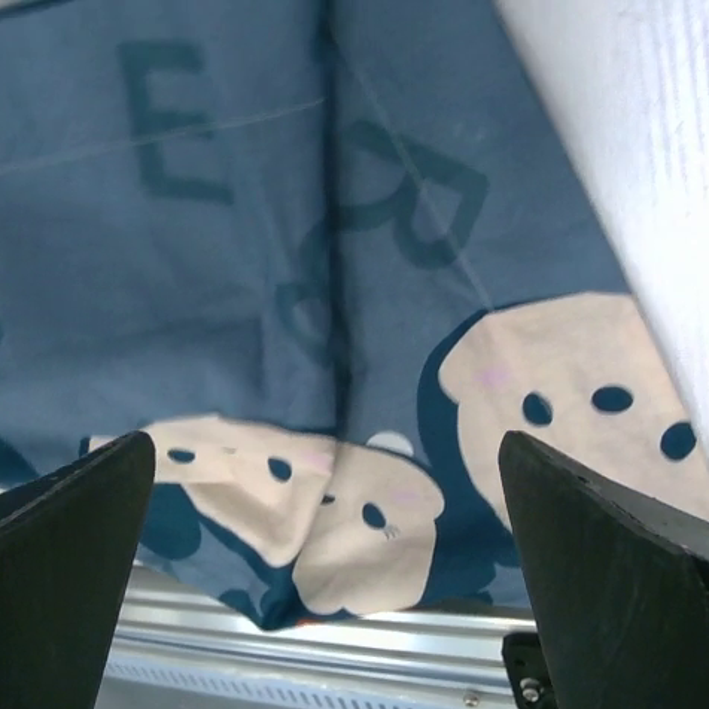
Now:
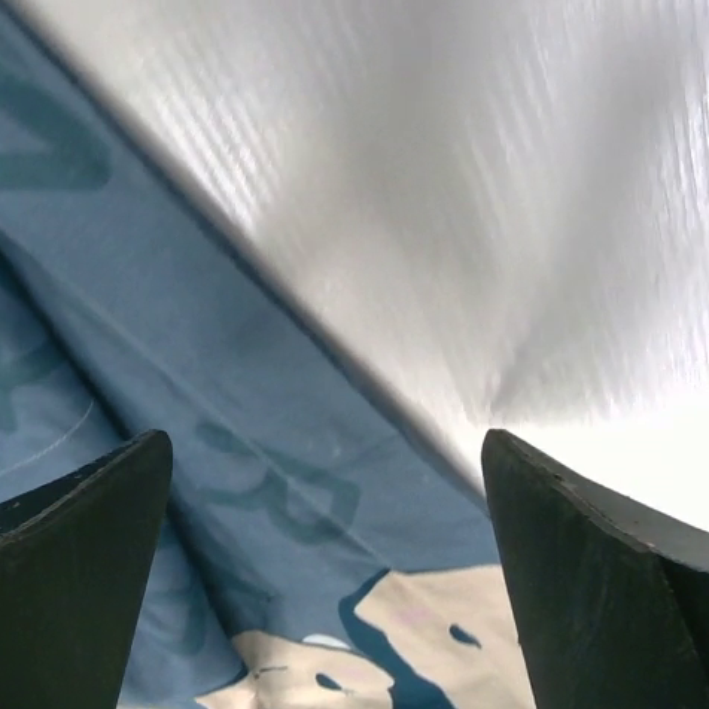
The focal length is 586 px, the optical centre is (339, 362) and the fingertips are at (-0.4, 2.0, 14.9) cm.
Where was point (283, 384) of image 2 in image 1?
[450, 60]
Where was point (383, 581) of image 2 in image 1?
[476, 327]
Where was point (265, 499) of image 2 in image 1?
[394, 210]
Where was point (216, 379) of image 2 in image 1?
[391, 60]
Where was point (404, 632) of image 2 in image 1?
[478, 402]
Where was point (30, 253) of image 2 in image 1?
out of view
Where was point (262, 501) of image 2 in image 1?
[391, 212]
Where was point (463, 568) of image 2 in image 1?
[564, 292]
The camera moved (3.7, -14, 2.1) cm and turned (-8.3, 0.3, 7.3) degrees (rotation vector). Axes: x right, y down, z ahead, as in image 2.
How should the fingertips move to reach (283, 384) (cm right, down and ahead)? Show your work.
In image 1: (450, 60)
Lens distortion: small
With the camera's turn undone = (450, 60) rotated by (8.3, -0.3, -7.3) degrees = (408, -70)
Shift in y = -70 - 384 = -454 px
Pixels from centre = -70 - 362 = -432 px
Depth = (focal length * move down - pixels from centre * move ahead) / shift = (586 * (-14) - (-432) * 2.1) / (-454) = (-8204 - (-907.2)) / (-454) = -7296.8 / (-454) = 16.1 cm
Right of the camera = (x - centre x) * depth / focal length = (283 - 339) * 16.1 / 586 = -1.5 cm
Down from the camera = (y - centre y) * depth / focal length = (384 - 362) * 16.1 / 586 = 0.6 cm
From the fingertips = (right, down, depth) - fingertips = (-1.5, 0.6, 16.1) - (-0.4, 2.0, 14.9) = (-1.1, -1.4, 1.2) cm
Between the fingers? no
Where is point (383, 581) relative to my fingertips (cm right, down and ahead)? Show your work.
In image 1: (476, 327)
Lens distortion: small
With the camera's turn undone = (476, 327) rotated by (8.3, -0.3, -7.3) degrees = (465, 223)
Shift in y = 223 - 581 = -358 px
Pixels from centre = 223 - 362 = -139 px
Depth = (focal length * move down - pixels from centre * move ahead) / shift = (586 * (-14) - (-139) * 2.1) / (-358) = (-8204 - (-291.9)) / (-358) = -7912.1 / (-358) = 22.1 cm
Right of the camera = (x - centre x) * depth / focal length = (383 - 339) * 22.1 / 586 = 1.7 cm
Down from the camera = (y - centre y) * depth / focal length = (581 - 362) * 22.1 / 586 = 8.3 cm
From the fingertips = (right, down, depth) - fingertips = (1.7, 8.3, 22.1) - (-0.4, 2.0, 14.9) = (2.1, 6.3, 7.2) cm
Between the fingers? no
